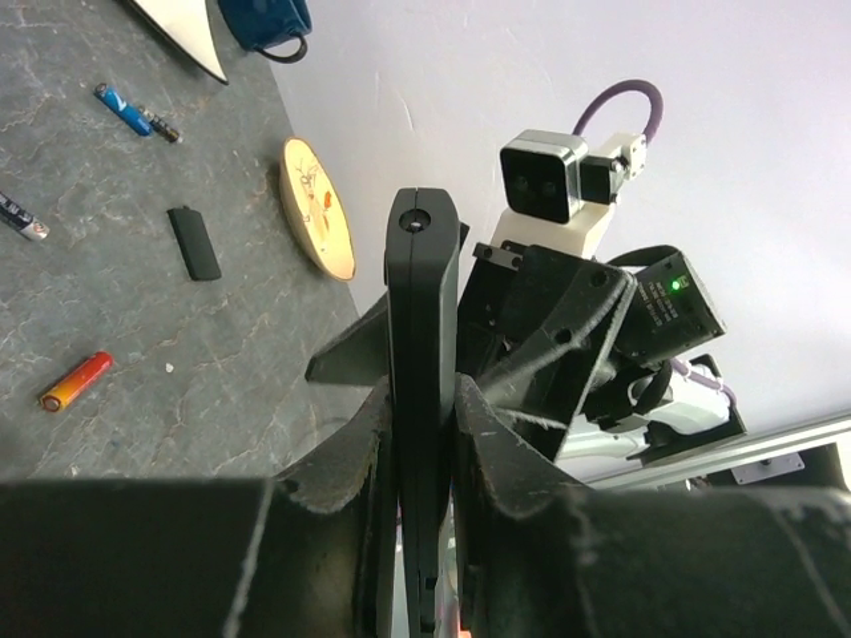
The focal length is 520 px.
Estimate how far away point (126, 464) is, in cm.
27.8
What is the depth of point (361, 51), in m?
0.760
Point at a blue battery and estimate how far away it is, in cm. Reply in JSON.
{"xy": [104, 92], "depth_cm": 34.6}
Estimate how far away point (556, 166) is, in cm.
25.9
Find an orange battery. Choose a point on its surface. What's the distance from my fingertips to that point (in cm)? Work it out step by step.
Where the fingertips would meet: pixel (425, 388), depth: about 14.9 cm
Orange battery: pixel (69, 388), depth: about 24.7 cm
Forward = object depth - fingertip depth = 24.7 - 14.9 = 9.8 cm
Right of the fingertips: about -17.2 cm
Down from the fingertips: about 1.3 cm
Straight-line distance = sqrt(forward^2 + right^2 + down^2) = sqrt(9.8^2 + (-17.2)^2 + 1.3^2) = 19.8 cm
